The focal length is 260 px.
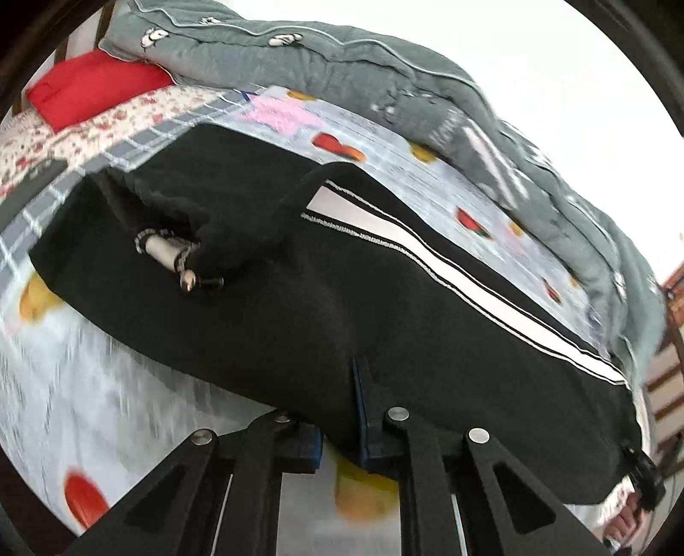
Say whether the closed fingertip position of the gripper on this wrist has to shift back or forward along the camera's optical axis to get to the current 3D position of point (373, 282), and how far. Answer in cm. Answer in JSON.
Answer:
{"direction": "forward", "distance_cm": 4.0}

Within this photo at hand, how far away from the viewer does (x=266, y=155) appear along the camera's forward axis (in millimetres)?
220

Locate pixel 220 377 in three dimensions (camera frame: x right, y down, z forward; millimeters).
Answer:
(-55, 38, 109)

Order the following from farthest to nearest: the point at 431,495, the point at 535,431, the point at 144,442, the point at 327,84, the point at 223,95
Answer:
the point at 327,84 → the point at 223,95 → the point at 535,431 → the point at 144,442 → the point at 431,495

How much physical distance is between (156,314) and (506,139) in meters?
0.582

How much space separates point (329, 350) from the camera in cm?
12.2

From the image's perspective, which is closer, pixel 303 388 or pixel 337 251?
pixel 303 388

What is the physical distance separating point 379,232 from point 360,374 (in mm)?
132

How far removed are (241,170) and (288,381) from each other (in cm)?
18.1

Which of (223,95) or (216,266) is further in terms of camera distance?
(223,95)

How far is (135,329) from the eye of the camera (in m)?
0.105

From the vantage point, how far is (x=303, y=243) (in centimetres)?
16.8

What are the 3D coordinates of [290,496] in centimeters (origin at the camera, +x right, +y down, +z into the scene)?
(-2.4, 9.9, 10.1)

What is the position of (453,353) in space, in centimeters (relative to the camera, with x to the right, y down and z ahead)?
(7.5, 3.7, 15.8)

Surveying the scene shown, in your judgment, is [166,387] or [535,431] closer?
[166,387]

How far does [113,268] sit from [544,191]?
643 mm

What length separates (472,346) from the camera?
6.62 inches

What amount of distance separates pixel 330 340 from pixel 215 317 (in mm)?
57

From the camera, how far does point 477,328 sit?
0.183m

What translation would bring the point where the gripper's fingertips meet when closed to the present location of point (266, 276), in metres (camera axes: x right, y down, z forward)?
(-0.038, -0.045, 0.005)

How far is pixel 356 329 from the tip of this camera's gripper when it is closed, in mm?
22

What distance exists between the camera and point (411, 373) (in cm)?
13.7

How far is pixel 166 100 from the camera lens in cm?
28.3

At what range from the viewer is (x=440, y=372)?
0.145 meters

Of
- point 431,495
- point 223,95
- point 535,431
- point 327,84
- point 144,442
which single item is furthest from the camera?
point 327,84

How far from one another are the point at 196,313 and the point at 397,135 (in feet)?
1.489

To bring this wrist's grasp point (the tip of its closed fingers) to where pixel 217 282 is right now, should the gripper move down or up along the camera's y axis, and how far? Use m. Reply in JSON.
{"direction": "up", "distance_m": 0.041}
